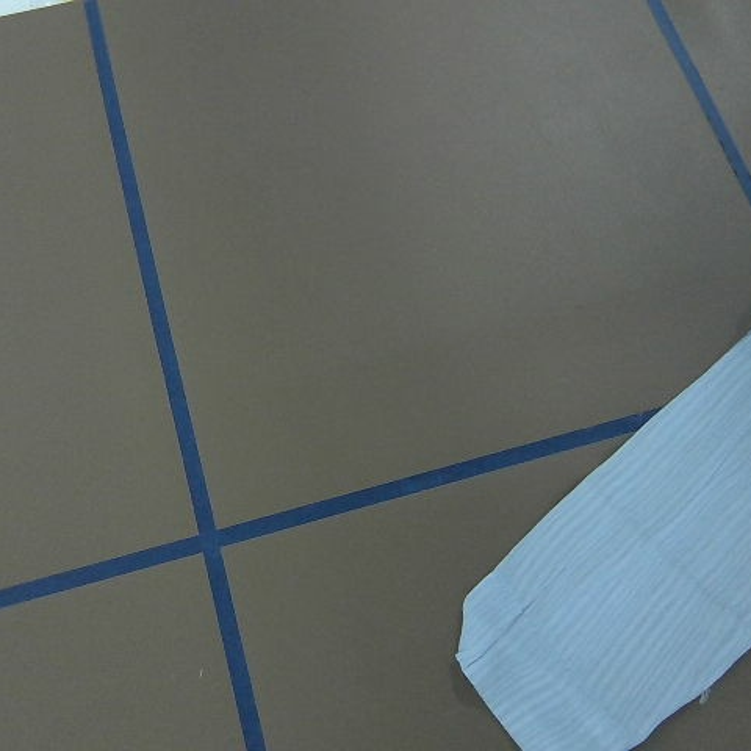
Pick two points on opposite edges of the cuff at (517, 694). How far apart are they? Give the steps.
Physical size ≈ 4.5 cm
Edge pixels: (494, 713), (560, 662)
Size in the image = √((560 − 494)² + (713 − 662)²) = 83 px
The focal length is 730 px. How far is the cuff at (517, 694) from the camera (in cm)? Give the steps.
Depth = focal length × physical size / size in the image = 730 × 4.5 / 83 = 39.6 cm
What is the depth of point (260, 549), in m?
0.419
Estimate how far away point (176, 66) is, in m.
0.517
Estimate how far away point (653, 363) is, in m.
0.454
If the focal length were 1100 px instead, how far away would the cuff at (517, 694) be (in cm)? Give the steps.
Depth = focal length × physical size / size in the image = 1100 × 4.5 / 83 = 59.6 cm
